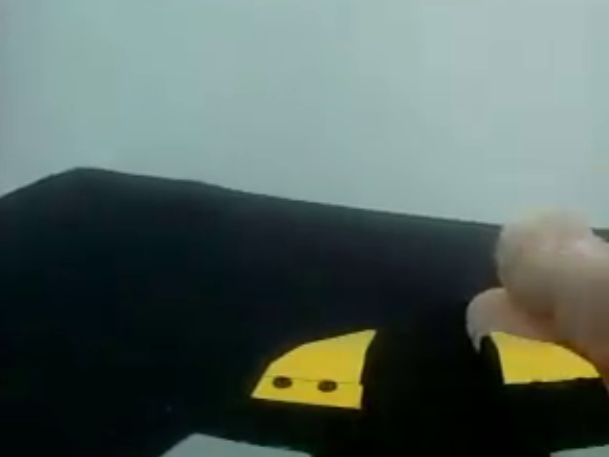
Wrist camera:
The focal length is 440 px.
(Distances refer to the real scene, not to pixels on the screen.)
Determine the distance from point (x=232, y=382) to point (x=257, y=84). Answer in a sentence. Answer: A string stretched from point (x=232, y=382) to point (x=257, y=84) would measure 38.3 centimeters.
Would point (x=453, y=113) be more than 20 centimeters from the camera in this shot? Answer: yes
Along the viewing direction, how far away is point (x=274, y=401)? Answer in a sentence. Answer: Relative to the camera, point (x=274, y=401) sits at a depth of 8.9 centimeters.
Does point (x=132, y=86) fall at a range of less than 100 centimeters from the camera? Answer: yes
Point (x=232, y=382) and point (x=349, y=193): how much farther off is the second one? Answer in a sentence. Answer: Depth-wise, point (x=349, y=193) exceeds point (x=232, y=382) by 35.5 centimeters.
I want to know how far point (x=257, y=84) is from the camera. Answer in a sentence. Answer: The distance from the camera to point (x=257, y=84) is 49.2 centimeters.
